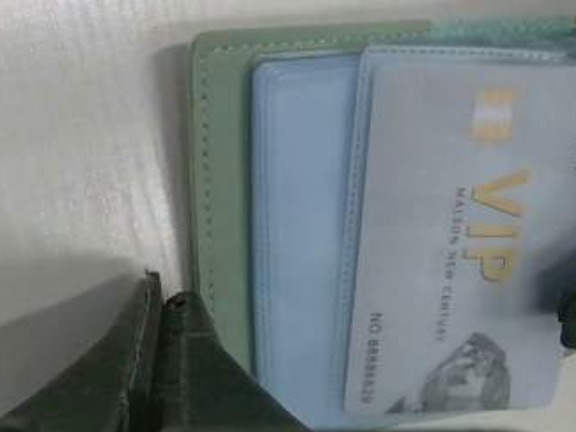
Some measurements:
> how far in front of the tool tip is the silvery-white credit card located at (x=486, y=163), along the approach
Approx. 0.025 meters
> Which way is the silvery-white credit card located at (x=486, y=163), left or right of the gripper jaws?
Right
